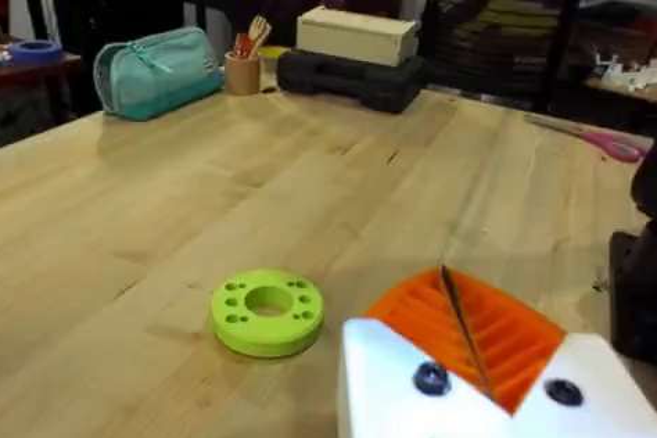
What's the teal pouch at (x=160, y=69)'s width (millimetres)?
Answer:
123
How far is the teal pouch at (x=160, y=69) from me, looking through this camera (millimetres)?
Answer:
758
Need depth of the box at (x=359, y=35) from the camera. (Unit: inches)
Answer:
33.6
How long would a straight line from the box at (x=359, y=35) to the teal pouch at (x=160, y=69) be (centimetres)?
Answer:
33.5
